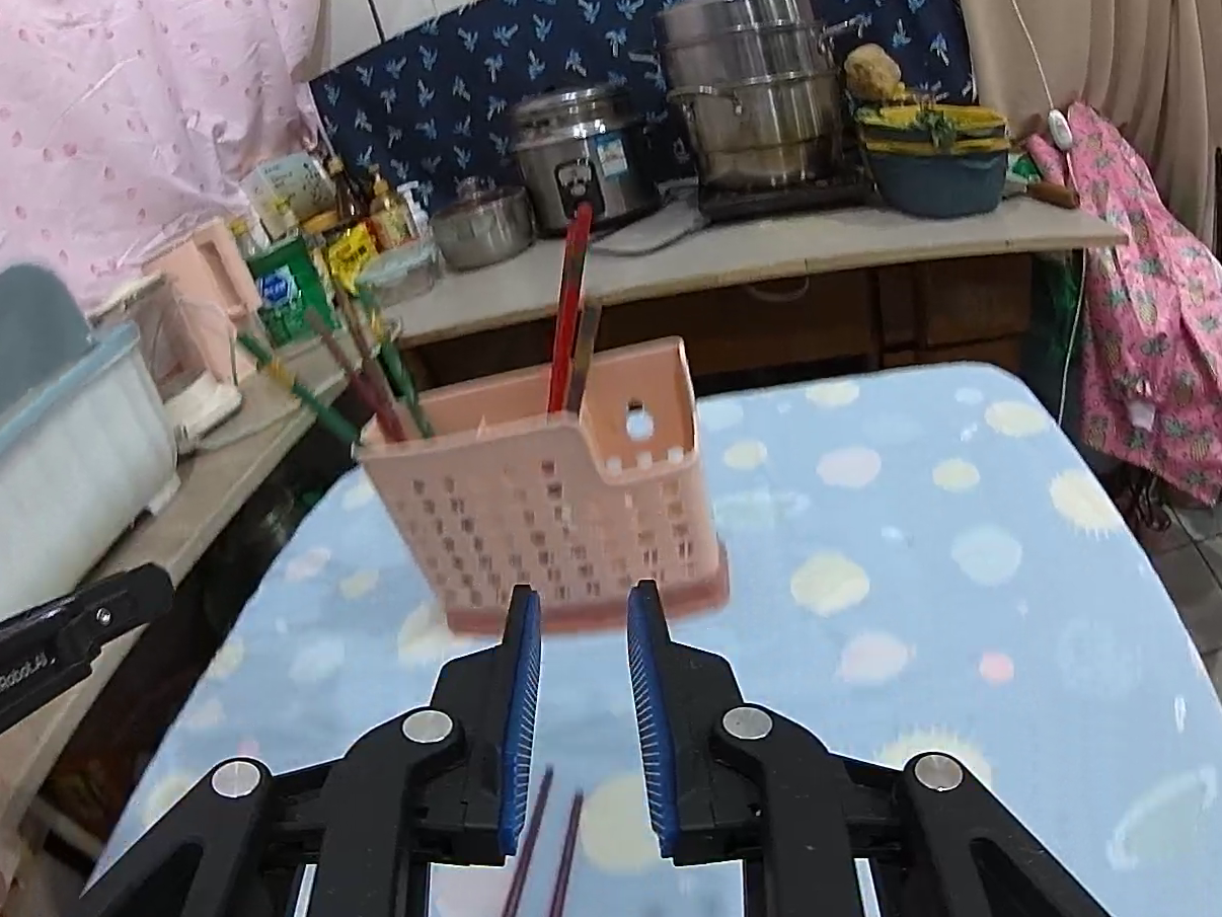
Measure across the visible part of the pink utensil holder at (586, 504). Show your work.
Actual span ≈ 15.7 cm
Edge pixels: (515, 372), (567, 631)
Apparent span = √((567 − 515)² + (631 − 372)²) = 264 px
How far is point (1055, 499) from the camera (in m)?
0.328
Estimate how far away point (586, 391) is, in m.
0.351
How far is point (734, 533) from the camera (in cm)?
40.6
